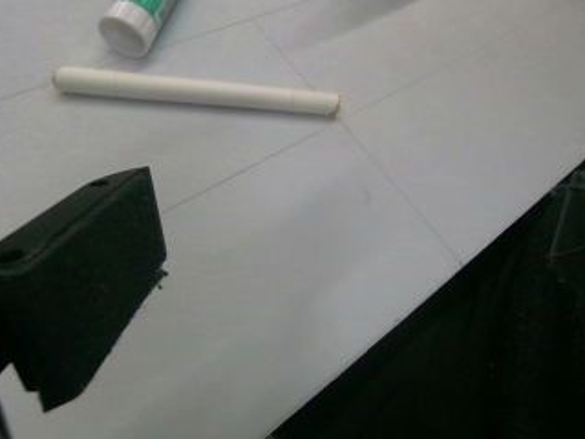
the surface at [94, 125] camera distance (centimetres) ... 20.7
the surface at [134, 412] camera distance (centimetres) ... 15.6
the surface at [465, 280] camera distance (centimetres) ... 24.0
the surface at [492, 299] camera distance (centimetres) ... 24.0
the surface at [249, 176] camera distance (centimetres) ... 20.7
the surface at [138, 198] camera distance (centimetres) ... 8.3
